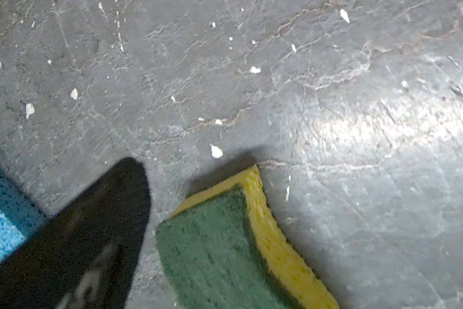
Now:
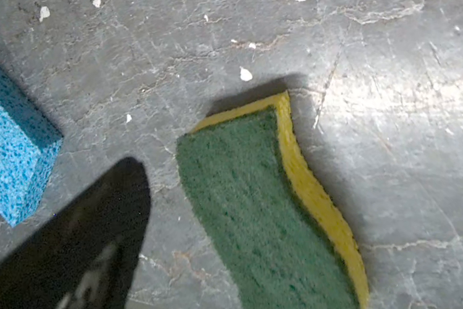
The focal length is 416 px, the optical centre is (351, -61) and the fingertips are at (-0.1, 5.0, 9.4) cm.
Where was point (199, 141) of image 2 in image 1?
[175, 227]
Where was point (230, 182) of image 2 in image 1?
[208, 267]
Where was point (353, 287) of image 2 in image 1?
out of view
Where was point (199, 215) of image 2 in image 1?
[184, 305]
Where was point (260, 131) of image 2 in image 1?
[227, 213]
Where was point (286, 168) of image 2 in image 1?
[260, 246]
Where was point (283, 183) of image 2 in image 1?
[256, 264]
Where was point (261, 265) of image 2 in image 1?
out of view
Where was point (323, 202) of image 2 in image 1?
[304, 276]
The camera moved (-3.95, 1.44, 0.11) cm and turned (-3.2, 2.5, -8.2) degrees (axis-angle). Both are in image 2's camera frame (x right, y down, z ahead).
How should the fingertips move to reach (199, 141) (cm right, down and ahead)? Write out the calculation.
In image 1: (175, 227)
Lens distortion: small
Corrected for the turn = (175, 227) rotated by (3.2, -2.5, 8.2) degrees = (122, 171)
Shift in x = 122 − 199 = -77 px
Pixels from centre = 122 − 351 = -229 px
Depth = (focal length × move right − pixels from centre × move ahead) / shift = (416 × (-3.95) − (-229) × 0.11) / (-77) = (-1643.2 − (-25.19)) / (-77) = -1618.01 / (-77) = 21.0 cm
Right of the camera ≈ -7.6 cm
Down from the camera ≈ 9.5 cm
From the fingertips = (right, down, depth) − fingertips = (-7.6, 9.5, 21.0) − (-0.1, 5.0, 9.4) = (-7.5, 4.5, 11.6) cm
Is that point where the fingertips would close? no
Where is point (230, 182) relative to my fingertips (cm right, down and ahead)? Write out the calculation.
In image 1: (208, 267)
Lens distortion: small
Corrected for the turn = (208, 267) rotated by (3.2, -2.5, 8.2) degrees = (151, 212)
Shift in x = 151 − 230 = -79 px
Pixels from centre = 151 − 351 = -200 px
Depth = (focal length × move right − pixels from centre × move ahead) / shift = (416 × (-3.95) − (-200) × 0.11) / (-79) = (-1643.2 − (-22)) / (-79) = -1621.2 / (-79) = 20.5 cm
Right of the camera ≈ -5.9 cm
Down from the camera ≈ 11.2 cm
From the fingertips = (right, down, depth) − fingertips = (-5.9, 11.2, 20.5) − (-0.1, 5.0, 9.4) = (-5.8, 6.2, 11.1) cm
Is that point where the fingertips would close? no
